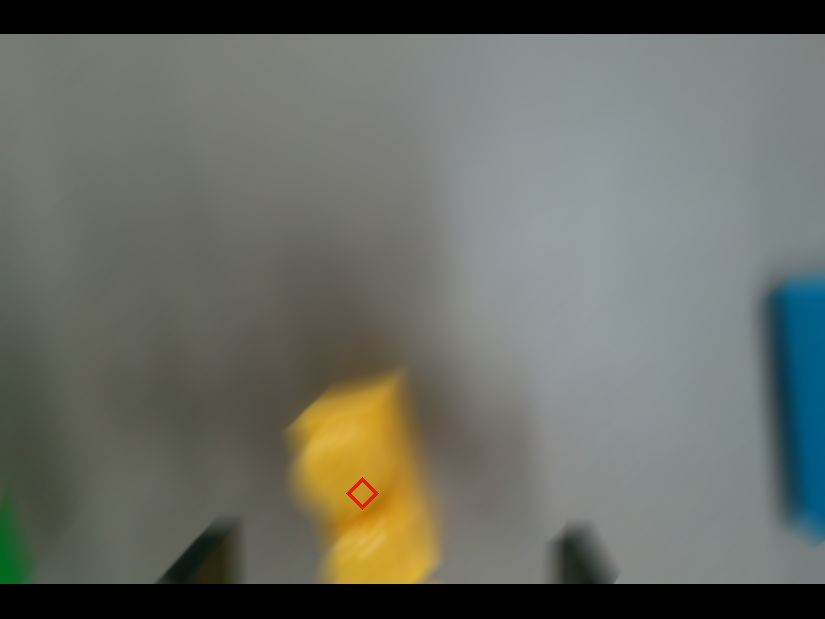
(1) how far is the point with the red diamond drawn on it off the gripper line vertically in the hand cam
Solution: 1.7 cm up.
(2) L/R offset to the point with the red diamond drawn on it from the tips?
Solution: 0.9 cm left.
